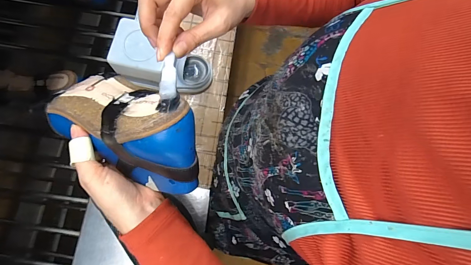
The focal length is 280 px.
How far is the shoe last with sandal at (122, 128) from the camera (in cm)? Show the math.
Edge pixels: (47, 103), (198, 162)
Real size across the line of sight ≈ 15.8 cm
Size in the image = √((198 - 47)² + (162 - 103)²) = 162 px
Depth = focal length × real size / size in the image = 280 × 15.8 / 162 = 27.3 cm
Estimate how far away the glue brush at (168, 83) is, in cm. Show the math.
Edge pixels: (173, 53), (167, 112)
Real size across the line of sight ≈ 5.1 cm
Size in the image = √((173 - 167)² + (112 - 53)²) = 59 px
Depth = focal length × real size / size in the image = 280 × 5.1 / 59 = 24.2 cm
